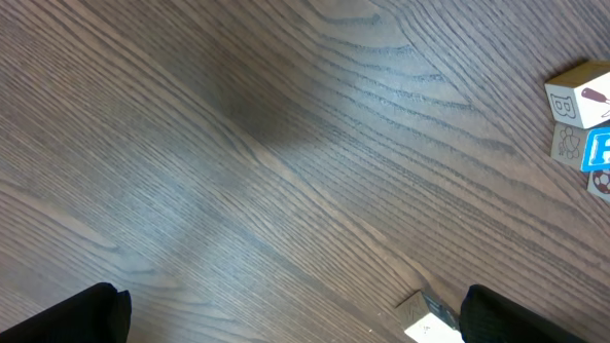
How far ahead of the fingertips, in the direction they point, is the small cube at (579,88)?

5.6 in

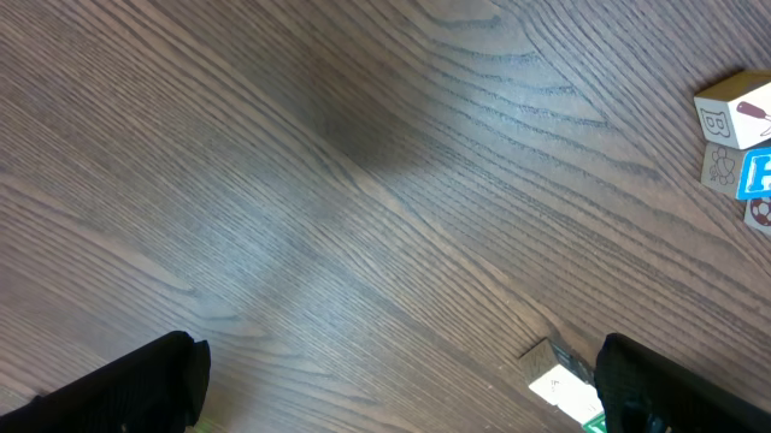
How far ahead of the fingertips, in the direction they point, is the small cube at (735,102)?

5.6 in

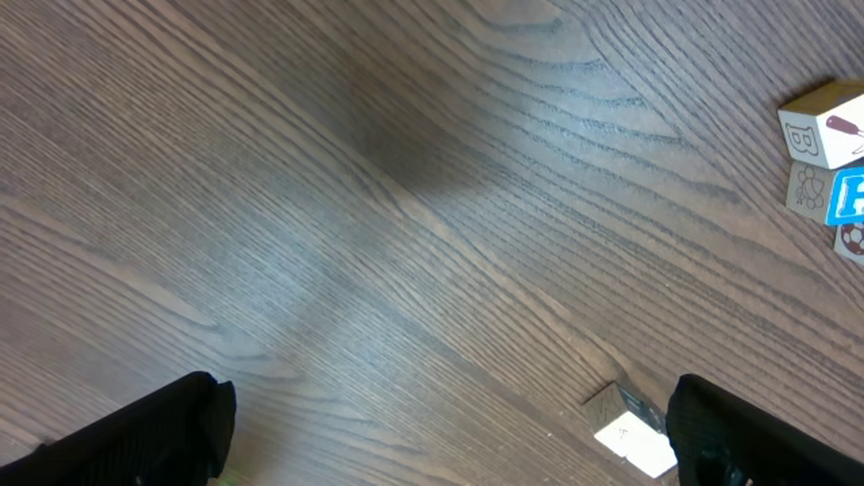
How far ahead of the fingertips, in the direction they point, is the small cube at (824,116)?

5.6 in

